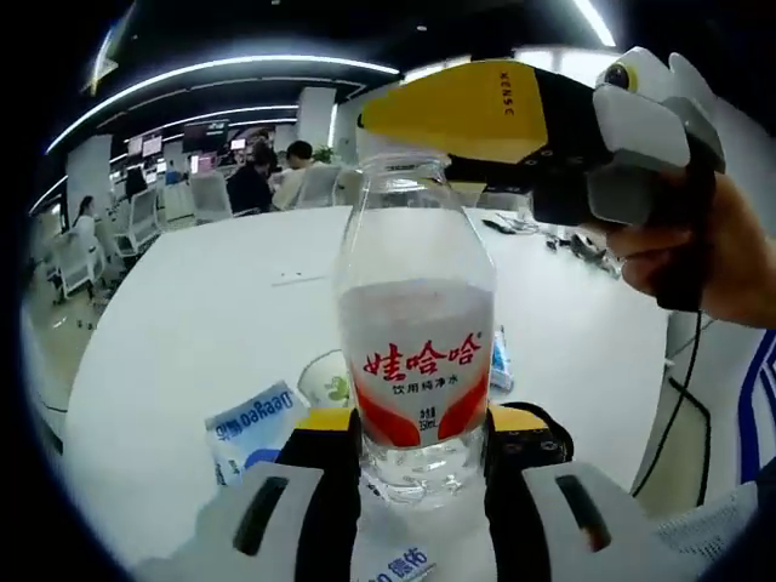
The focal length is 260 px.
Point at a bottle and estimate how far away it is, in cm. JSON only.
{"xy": [416, 273], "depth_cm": 6.7}
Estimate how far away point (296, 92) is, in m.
3.953
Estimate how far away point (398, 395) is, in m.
0.074
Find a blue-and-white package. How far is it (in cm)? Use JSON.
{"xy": [246, 435], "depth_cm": 17.5}
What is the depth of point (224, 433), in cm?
16.7
